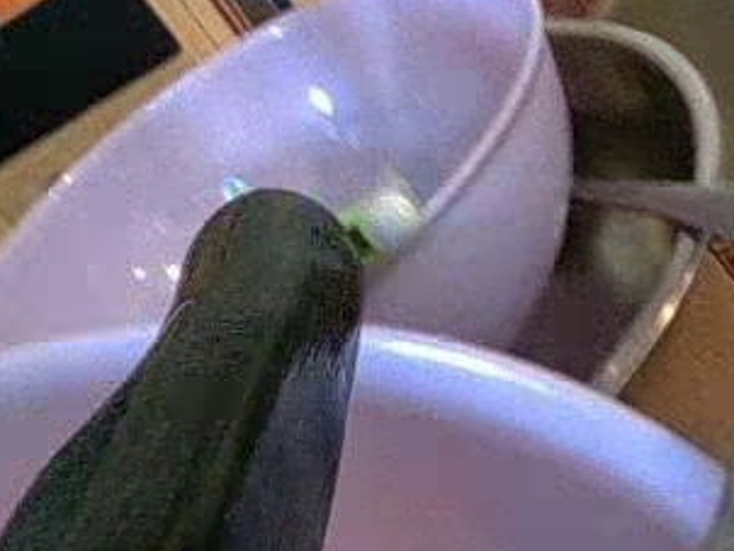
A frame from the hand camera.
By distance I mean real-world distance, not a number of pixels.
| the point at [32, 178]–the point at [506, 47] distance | 6 in. |
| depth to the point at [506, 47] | 8 in. |
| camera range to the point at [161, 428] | 3 in. |
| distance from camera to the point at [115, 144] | 11 in. |
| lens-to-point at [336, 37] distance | 10 in. |
